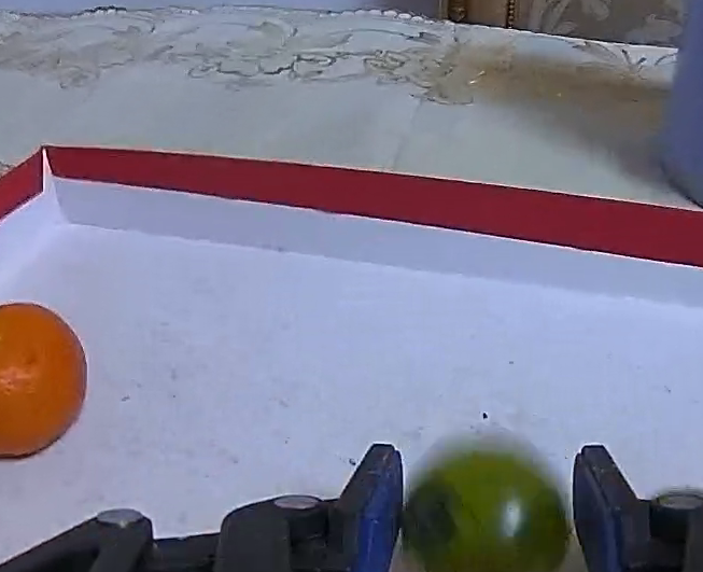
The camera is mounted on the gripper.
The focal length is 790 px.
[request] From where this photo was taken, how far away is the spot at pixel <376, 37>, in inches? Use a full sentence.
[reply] The estimated depth of the spot at pixel <376, 37> from the camera is 21.8 inches.
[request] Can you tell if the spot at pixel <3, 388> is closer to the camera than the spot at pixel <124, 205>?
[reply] yes
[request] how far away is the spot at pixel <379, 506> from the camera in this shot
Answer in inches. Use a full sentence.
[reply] The z-distance from the camera to the spot at pixel <379, 506> is 4.4 inches.
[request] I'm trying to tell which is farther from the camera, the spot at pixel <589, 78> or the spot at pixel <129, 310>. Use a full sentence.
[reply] Seen from the camera, of the spot at pixel <589, 78> and the spot at pixel <129, 310> the further one is the spot at pixel <589, 78>.
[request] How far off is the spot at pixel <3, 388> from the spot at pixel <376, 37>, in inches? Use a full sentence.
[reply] The vector from the spot at pixel <376, 37> to the spot at pixel <3, 388> has a length of 16.6 inches.
